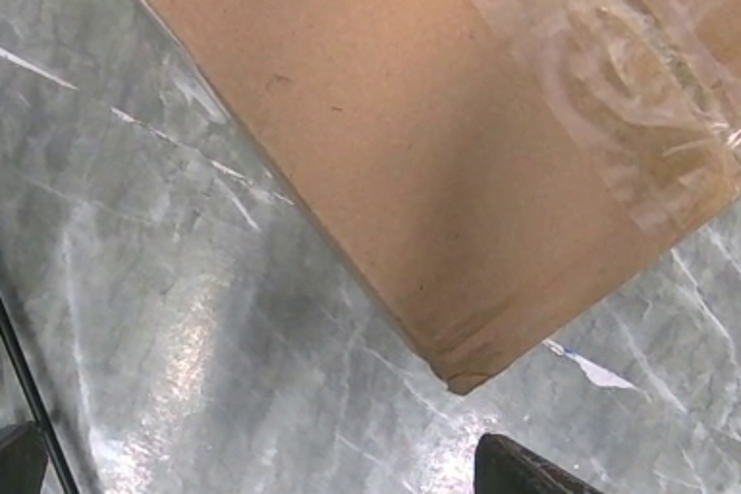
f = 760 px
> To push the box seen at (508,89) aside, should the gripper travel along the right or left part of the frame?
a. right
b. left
a
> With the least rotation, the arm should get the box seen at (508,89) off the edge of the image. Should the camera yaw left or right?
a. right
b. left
b
